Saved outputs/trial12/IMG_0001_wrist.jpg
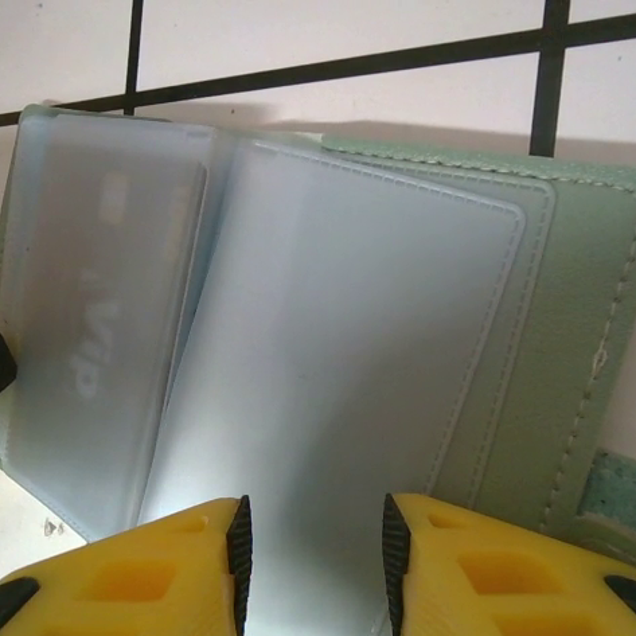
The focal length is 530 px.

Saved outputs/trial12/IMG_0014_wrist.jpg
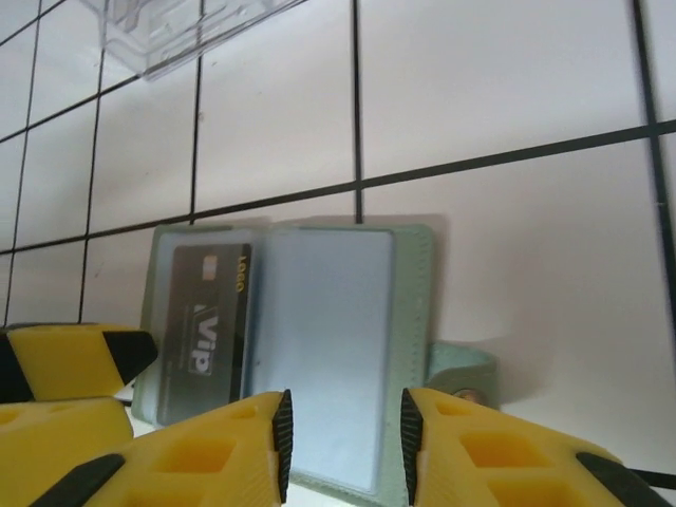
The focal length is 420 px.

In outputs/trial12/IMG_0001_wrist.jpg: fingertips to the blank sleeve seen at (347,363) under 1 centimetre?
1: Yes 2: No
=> 2: No
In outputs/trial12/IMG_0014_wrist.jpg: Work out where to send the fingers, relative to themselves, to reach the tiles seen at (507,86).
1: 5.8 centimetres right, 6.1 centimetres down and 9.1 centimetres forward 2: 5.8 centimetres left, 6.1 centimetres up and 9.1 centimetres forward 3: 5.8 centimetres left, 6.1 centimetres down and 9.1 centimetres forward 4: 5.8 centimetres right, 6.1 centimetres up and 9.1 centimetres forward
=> 4: 5.8 centimetres right, 6.1 centimetres up and 9.1 centimetres forward
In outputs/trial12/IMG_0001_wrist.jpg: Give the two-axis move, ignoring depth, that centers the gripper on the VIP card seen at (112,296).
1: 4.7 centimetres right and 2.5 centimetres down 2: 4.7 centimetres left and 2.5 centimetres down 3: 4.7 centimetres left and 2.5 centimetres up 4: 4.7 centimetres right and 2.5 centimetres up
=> 3: 4.7 centimetres left and 2.5 centimetres up
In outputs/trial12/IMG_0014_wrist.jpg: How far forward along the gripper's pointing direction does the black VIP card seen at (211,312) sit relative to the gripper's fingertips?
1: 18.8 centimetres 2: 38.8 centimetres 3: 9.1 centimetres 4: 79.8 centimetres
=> 3: 9.1 centimetres
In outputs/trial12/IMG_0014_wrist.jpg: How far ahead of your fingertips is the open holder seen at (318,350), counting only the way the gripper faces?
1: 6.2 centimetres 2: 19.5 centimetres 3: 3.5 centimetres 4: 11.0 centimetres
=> 1: 6.2 centimetres
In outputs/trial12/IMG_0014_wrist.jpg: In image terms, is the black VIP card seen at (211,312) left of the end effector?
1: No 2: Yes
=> 2: Yes
